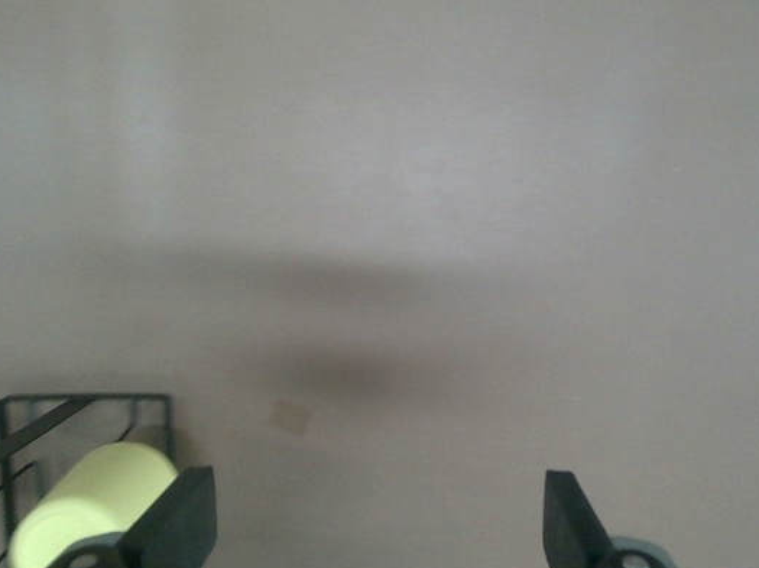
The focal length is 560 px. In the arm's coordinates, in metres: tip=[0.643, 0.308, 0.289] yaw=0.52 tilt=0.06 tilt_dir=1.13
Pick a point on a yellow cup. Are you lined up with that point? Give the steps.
Yellow cup: pixel (116, 483)
Spot straight below the gripper: (389, 323)
Gap right in the picture ≈ -0.170 m
Gap up in the picture ≈ -0.079 m
Picture right, in the arm's axes = (cos(yaw), sin(yaw)) = (cos(0.52), sin(0.52)) = (0.868, 0.497)
Picture up, in the arm's axes = (-sin(yaw), cos(yaw)) = (-0.497, 0.868)
Move = gap right × picture right + gap up × picture up = -0.170 × (0.868, 0.497) + (-0.079) × (-0.497, 0.868) = (-0.108, -0.153) m
New position = tip + move = (0.643, 0.308) + (-0.108, -0.153) = (0.535, 0.155) m
Length of the move = √((-0.108)² + (-0.153)²) = 0.187 m
Lined up (within 0.02 m)? 0.187 ≥ 0.02, so no
